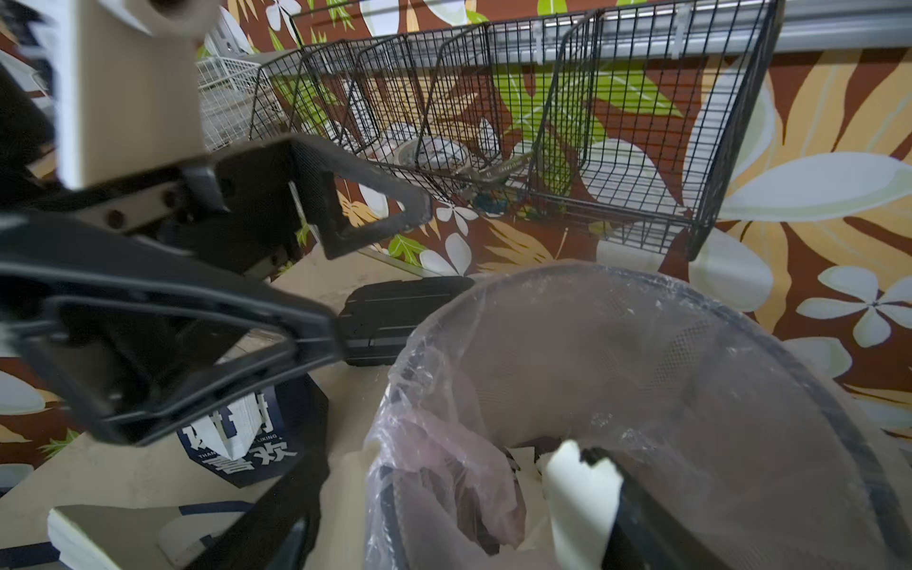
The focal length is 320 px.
**quick check: the torn white paper scrap at pixel (581, 488) left or right of the tool tip**
right

**How far back from the lens is the torn white paper scrap at pixel (581, 488) in m?**
0.085 m

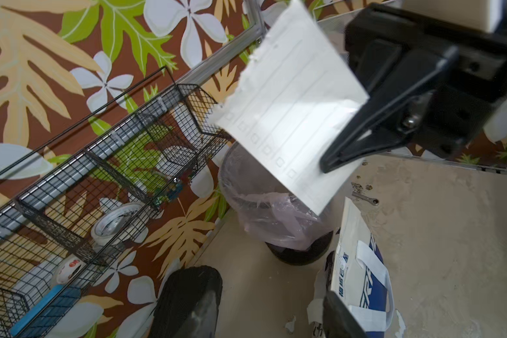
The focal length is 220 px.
**quick check: the receipt left or right of the tool tip**
right

**How far back from the lens is the wastebasket in m?**
0.364 m

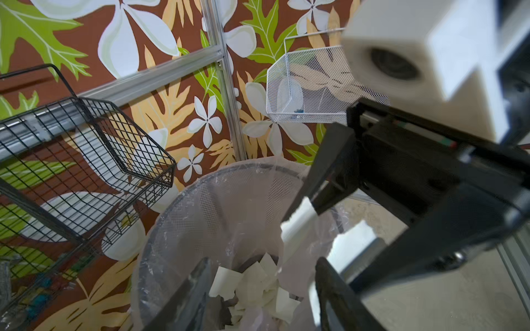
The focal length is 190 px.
**quick check: the paper at pixel (227, 279) left or right of the tool tip**
left

**How far back from the lens is the paper at pixel (227, 279) in m?**
0.346 m

